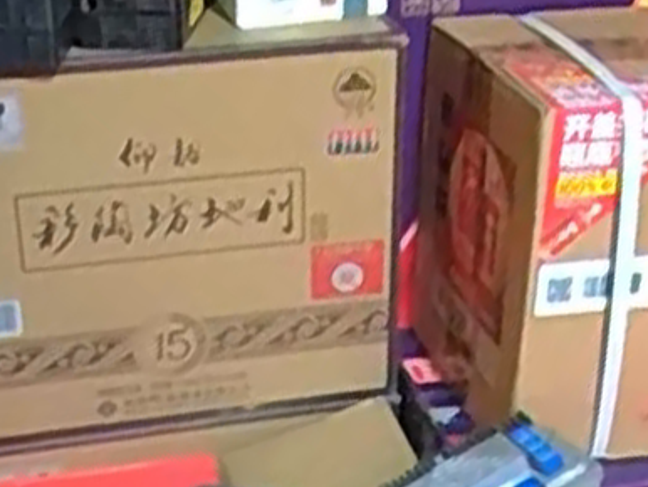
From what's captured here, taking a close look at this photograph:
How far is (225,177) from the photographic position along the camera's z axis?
3.059 ft

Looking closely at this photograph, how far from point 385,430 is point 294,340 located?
0.10 m

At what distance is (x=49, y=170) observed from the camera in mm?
902

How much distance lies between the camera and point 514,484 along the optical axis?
0.85 meters

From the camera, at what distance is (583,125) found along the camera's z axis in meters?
0.83

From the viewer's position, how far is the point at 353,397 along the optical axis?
3.413 ft

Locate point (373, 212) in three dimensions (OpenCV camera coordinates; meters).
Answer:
(0.038, -0.024, 0.975)

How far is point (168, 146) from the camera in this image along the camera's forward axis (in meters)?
0.91

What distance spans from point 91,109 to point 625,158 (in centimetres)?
37.3

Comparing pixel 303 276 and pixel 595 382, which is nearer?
pixel 595 382

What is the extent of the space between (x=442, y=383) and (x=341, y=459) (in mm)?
110

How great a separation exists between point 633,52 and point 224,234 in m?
0.33

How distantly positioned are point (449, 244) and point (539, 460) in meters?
0.21

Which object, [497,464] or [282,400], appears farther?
[282,400]

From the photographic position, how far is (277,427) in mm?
1033

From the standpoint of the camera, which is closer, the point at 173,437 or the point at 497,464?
the point at 497,464

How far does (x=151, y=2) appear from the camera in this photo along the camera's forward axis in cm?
87.6

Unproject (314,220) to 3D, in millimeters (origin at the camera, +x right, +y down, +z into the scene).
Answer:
(-7, -17, 968)

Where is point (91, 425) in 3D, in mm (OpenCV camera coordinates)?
(-186, 146, 994)

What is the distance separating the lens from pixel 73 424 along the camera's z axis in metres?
0.99

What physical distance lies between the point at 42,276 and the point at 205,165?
0.486ft
